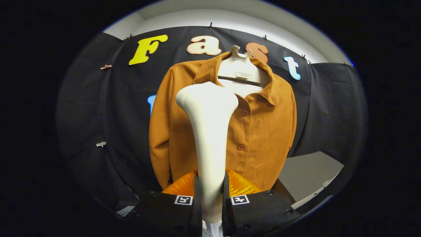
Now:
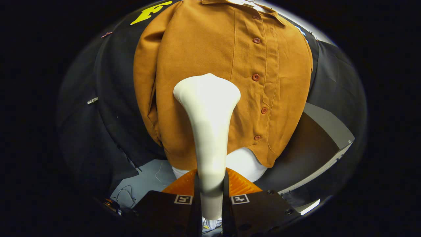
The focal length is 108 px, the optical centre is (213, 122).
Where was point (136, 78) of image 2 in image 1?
[155, 170]
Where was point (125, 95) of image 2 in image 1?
[134, 148]
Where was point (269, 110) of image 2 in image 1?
hidden
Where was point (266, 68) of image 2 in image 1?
[244, 164]
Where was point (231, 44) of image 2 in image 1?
hidden
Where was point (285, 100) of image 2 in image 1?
[260, 178]
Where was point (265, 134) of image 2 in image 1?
hidden
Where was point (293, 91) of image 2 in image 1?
[268, 171]
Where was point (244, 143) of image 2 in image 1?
hidden
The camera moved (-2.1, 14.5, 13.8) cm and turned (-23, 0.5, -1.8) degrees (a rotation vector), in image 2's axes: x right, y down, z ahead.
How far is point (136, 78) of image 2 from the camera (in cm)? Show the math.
In image 1: (155, 170)
Lens distortion: too large to triangulate
Depth by eye ~ 15.9 cm
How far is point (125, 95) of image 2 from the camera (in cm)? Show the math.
In image 1: (134, 148)
Lens distortion: too large to triangulate
Depth by eye ~ 50.8 cm
